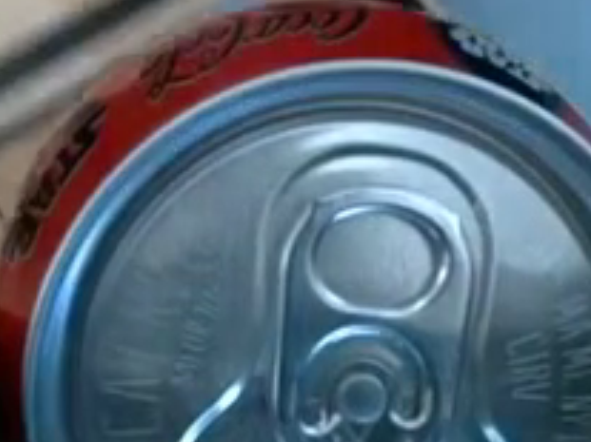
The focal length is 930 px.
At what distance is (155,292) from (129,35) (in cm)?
20.8

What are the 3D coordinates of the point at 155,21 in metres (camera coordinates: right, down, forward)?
(-0.042, -0.059, 0.271)

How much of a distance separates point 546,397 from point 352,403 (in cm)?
1.6

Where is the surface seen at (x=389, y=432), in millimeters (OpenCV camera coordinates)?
(7, 17, 75)

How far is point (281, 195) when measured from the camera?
2.87 inches

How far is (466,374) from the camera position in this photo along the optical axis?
0.249ft

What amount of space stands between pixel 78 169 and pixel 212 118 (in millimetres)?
12

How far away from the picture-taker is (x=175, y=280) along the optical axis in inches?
2.86

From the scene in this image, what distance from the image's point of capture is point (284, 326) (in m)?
0.073

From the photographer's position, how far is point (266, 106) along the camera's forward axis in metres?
0.072

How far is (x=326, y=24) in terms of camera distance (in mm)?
79

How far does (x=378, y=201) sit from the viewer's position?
73 mm

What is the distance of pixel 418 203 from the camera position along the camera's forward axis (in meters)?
0.074

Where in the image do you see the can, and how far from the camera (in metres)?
(341, 357), 0.074 metres
